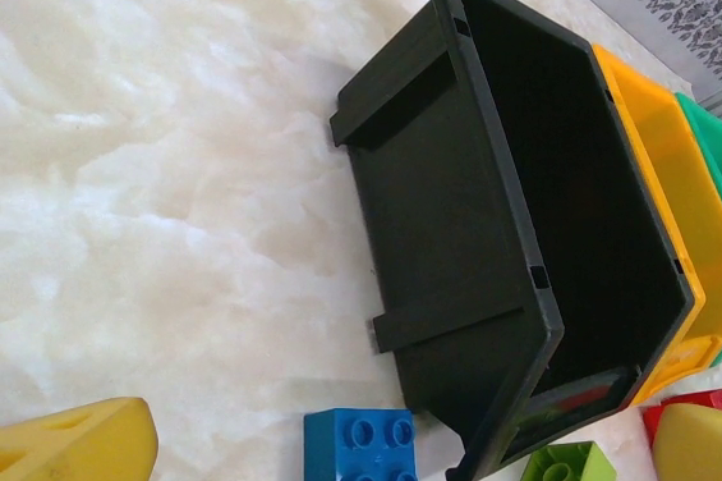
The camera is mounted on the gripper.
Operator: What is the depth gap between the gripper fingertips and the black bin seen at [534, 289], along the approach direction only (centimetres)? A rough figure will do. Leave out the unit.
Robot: 5
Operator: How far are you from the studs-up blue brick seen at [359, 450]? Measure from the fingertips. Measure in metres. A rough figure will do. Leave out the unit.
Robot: 0.07
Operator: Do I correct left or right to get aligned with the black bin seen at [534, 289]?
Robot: right
